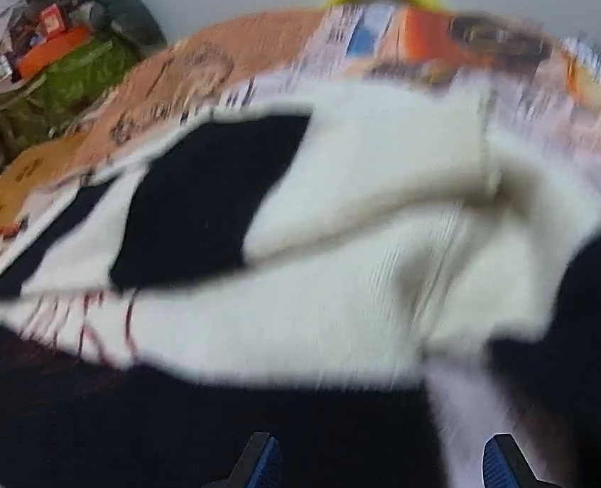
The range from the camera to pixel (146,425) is 15.9 cm.
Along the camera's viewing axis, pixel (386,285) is 15.9 cm out.
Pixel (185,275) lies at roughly 21.5 cm from the camera.
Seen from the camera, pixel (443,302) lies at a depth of 15.8 cm.
